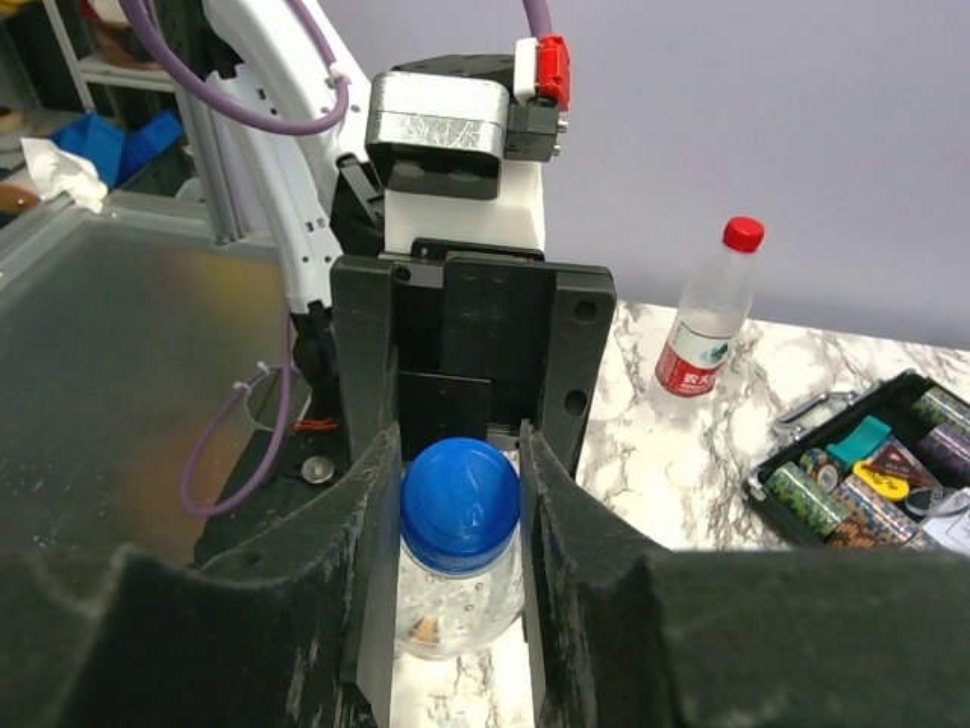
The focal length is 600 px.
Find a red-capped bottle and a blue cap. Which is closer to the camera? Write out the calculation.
Red-capped bottle: pixel (716, 302), depth: about 53.2 cm
Blue cap: pixel (459, 489), depth: about 13.8 cm
Comparison: 13.8 < 53.2
Closer to the camera: blue cap
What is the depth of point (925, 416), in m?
0.63
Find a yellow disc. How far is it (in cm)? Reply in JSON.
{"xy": [894, 489], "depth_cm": 57.0}
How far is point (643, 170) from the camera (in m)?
0.69
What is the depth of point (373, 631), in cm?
10.3
